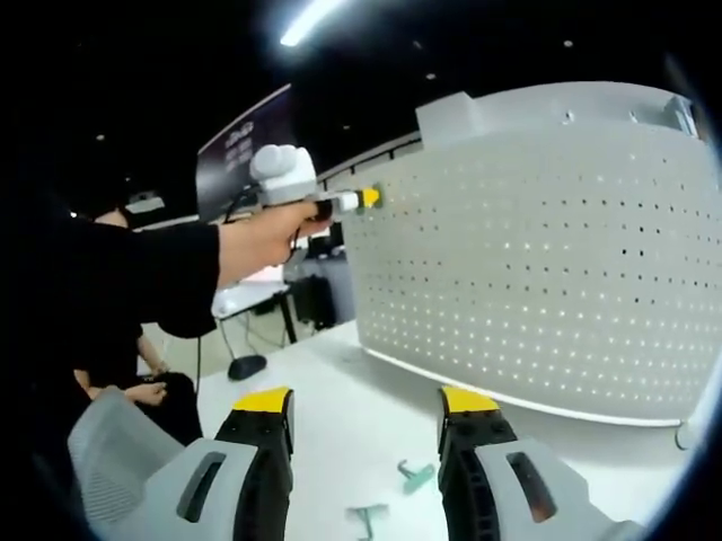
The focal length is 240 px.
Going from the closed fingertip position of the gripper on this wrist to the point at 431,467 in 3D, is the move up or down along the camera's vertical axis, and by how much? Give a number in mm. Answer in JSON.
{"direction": "down", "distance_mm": 151}

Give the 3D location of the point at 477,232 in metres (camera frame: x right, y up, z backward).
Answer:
(0.143, 0.058, -0.274)

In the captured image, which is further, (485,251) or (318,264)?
(318,264)

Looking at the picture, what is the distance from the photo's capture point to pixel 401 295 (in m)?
0.401

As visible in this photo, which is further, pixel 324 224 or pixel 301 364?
pixel 301 364

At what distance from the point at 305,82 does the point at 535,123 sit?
2530mm

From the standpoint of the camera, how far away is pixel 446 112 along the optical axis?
2.210m

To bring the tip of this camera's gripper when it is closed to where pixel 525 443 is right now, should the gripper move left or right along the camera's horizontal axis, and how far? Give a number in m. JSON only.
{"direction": "right", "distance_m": 0.037}

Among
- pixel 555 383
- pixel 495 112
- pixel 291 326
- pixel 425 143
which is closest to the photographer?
pixel 555 383

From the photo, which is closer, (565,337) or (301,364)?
(565,337)

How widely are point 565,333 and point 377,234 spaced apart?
33.1 cm

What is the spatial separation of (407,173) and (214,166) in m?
0.806

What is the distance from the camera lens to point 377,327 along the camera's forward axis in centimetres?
46.9

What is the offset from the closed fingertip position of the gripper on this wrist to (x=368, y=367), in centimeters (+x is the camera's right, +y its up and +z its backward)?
(-0.4, -12.3, -32.4)

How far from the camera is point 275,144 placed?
583 mm

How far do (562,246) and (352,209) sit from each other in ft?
0.889

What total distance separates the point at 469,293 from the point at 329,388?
28.8 cm

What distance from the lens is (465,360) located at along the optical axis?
0.328 meters

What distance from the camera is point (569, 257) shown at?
19.1 cm

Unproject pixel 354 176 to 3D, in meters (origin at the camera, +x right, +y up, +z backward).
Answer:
(-0.018, 0.188, -0.413)

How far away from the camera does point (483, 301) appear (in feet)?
0.948

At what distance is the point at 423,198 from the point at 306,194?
16.4 cm

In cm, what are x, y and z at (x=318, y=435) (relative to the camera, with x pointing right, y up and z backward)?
(-6.5, -22.3, -28.1)

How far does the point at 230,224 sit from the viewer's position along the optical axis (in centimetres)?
24.4

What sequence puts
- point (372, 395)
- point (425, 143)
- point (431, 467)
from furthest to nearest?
point (425, 143)
point (372, 395)
point (431, 467)

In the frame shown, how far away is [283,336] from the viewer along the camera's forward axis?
2.693 metres

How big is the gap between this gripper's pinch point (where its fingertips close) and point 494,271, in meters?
0.217
